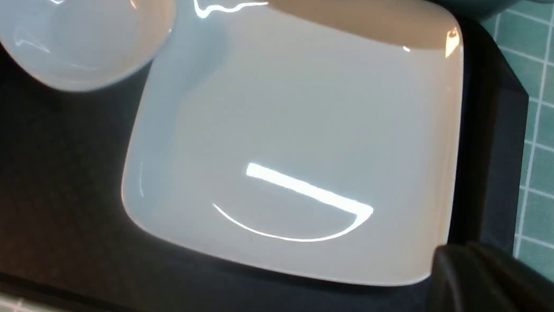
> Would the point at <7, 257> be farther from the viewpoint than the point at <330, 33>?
No.
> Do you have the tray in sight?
Yes.
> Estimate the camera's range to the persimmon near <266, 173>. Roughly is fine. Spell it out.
Not in this picture.
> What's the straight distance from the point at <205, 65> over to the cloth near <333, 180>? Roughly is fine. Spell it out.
Can't see any cloth.
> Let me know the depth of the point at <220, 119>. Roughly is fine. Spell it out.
Thirty-eight centimetres.
